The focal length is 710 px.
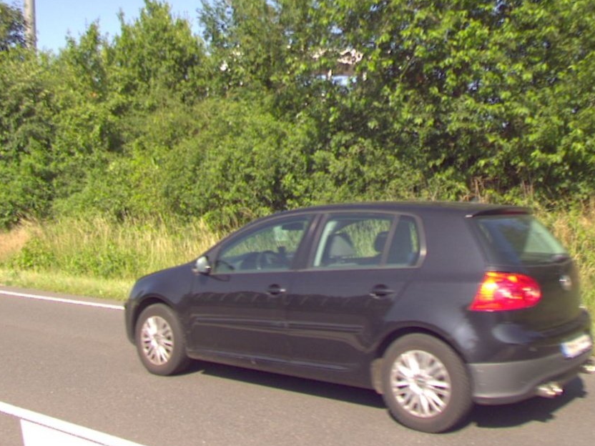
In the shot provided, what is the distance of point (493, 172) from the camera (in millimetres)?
12215

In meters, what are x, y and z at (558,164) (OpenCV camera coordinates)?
(4.21, -0.93, 11.57)

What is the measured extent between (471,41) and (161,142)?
9359 mm

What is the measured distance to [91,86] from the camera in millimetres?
19615

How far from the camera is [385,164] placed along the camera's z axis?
13342 mm

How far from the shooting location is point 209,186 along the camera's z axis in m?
15.7

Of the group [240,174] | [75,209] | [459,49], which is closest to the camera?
[459,49]

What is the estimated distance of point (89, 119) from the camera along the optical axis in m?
19.2

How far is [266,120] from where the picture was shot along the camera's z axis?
1445cm

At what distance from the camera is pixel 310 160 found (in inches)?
560

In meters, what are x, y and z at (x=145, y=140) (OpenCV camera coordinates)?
(-3.99, -2.10, 18.52)

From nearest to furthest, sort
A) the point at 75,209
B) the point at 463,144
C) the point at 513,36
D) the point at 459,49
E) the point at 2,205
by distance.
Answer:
the point at 513,36 < the point at 459,49 < the point at 463,144 < the point at 75,209 < the point at 2,205

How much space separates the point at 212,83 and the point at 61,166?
191 inches

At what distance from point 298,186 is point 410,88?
2.89m

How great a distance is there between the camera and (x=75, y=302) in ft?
36.1

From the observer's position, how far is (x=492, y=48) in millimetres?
12090

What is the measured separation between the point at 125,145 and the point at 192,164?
2277 millimetres

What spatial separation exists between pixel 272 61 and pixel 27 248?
7098 millimetres

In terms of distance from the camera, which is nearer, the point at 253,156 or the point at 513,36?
the point at 513,36

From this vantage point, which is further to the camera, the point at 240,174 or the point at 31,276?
the point at 240,174

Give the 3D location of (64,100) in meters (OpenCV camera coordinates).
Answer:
(-6.39, -3.27, 19.30)

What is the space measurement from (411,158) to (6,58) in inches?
717
